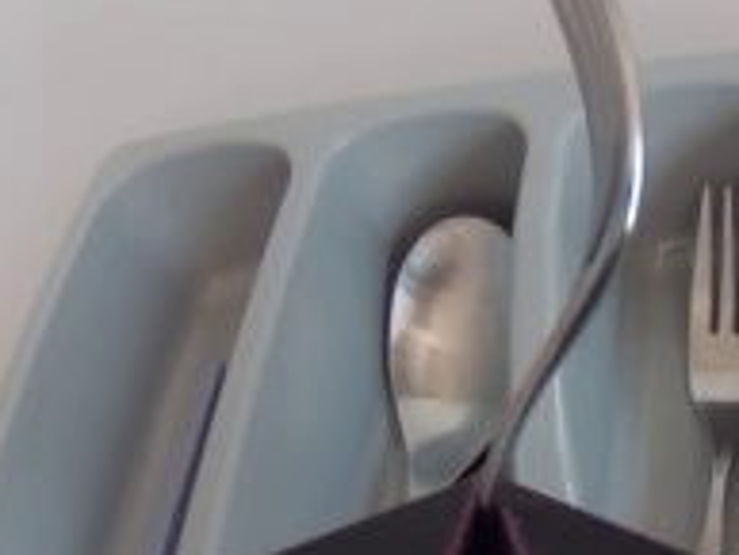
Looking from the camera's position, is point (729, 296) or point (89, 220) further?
point (89, 220)

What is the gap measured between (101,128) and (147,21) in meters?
0.09

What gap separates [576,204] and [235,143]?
10.4 centimetres

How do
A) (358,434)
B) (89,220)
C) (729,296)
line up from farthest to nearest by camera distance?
(89,220)
(358,434)
(729,296)

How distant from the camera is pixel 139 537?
254mm

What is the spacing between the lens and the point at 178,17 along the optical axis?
0.45m

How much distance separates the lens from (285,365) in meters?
0.20

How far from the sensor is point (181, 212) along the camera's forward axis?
0.27m

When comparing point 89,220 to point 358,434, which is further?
point 89,220

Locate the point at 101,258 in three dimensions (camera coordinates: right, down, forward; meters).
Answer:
(-0.084, -0.006, 0.265)

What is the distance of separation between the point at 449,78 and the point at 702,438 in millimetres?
179

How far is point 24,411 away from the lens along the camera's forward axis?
234mm

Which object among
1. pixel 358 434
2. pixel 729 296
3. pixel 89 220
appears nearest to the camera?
pixel 729 296

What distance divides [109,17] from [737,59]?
0.41 metres

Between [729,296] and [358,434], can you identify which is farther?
[358,434]

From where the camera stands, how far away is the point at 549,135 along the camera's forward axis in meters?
0.20

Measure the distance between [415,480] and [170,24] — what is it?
325mm

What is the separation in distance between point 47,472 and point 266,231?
99mm

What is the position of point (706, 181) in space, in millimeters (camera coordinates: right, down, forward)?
(80, -23, 196)

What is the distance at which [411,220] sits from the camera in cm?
23.8

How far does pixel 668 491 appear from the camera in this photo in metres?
0.19

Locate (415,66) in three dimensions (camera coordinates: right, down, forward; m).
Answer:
(0.017, -0.082, 0.334)

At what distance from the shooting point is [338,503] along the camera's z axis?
0.714 ft
